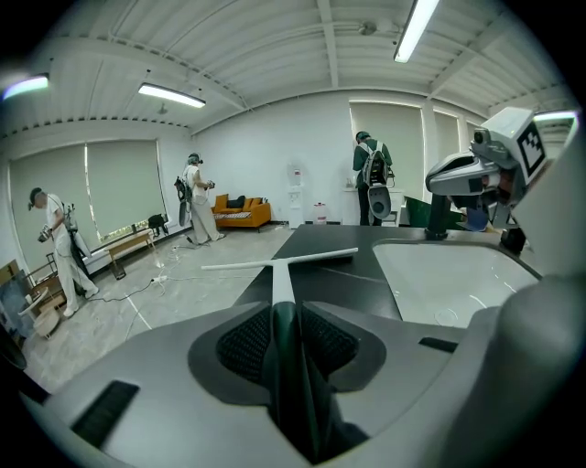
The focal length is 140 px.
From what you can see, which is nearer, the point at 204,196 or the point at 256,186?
the point at 204,196

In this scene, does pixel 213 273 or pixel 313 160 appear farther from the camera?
pixel 313 160

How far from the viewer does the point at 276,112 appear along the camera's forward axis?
252.5 cm

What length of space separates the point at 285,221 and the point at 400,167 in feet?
9.755

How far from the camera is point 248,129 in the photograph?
9.250ft

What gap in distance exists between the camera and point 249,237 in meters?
2.760

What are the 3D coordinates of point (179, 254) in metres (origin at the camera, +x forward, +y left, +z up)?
(2.125, 2.120, -0.404)

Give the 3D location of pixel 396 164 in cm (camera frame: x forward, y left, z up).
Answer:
(240.7, -225.7, 148.4)

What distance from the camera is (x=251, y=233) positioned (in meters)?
2.945

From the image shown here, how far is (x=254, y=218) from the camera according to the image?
2.839m

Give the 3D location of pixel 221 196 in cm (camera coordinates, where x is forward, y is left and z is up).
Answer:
(362.9, 206.1, 106.0)

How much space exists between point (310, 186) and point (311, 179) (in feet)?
0.462

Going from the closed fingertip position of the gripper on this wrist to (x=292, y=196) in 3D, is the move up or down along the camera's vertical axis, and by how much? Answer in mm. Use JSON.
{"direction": "up", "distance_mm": 806}

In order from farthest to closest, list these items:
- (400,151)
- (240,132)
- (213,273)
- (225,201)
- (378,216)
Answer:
(225,201), (240,132), (400,151), (378,216), (213,273)

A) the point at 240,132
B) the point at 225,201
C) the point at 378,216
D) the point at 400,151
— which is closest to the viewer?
the point at 378,216

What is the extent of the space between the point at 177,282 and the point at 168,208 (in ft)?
9.491

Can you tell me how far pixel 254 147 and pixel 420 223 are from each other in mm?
3926

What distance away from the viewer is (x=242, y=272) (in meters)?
1.626

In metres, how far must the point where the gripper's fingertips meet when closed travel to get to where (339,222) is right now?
3.122

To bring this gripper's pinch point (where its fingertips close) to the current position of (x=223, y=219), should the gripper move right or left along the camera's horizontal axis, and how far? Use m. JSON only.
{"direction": "left", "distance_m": 1.644}

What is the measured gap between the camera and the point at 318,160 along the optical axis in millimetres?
2699

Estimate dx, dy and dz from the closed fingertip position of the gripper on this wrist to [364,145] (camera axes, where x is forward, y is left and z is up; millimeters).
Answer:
(1553, -1025, 1313)

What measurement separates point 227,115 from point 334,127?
2634 millimetres

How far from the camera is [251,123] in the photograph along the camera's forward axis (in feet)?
9.030

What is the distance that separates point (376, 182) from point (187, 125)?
16.645 ft

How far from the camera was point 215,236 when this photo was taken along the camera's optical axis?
2.669 metres
